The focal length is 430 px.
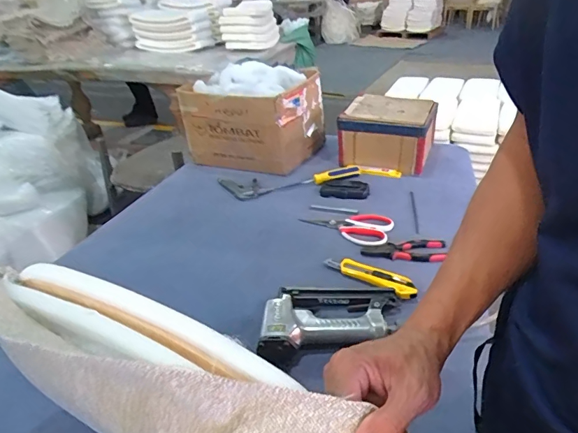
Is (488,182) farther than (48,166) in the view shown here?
No

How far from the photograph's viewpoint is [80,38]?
2510mm

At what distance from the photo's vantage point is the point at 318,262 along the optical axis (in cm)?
75.9

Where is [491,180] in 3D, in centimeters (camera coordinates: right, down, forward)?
(18.8, -3.3, 38.4)

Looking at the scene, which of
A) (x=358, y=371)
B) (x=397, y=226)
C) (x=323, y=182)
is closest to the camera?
(x=358, y=371)

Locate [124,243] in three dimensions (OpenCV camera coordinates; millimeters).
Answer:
(-314, 52, 857)

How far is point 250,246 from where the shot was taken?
0.825m

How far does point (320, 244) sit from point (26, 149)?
1812 mm

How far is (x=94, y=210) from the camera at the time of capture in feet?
8.344

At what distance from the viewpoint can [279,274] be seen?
0.746 meters

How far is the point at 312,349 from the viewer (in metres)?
0.576

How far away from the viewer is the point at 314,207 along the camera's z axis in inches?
35.47

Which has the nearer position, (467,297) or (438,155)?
(467,297)

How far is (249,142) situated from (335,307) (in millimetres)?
534

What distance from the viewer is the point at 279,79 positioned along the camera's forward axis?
1.071m

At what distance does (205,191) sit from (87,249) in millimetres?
285

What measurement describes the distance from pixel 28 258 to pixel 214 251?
4.243ft

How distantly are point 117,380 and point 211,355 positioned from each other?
0.077 metres

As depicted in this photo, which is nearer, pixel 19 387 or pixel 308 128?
pixel 19 387

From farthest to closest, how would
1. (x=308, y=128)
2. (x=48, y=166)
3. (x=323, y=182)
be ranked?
(x=48, y=166) > (x=308, y=128) > (x=323, y=182)

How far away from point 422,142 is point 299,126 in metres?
0.299

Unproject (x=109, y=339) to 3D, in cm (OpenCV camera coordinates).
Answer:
(-14.2, 9.8, 35.8)

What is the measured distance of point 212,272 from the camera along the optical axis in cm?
76.6
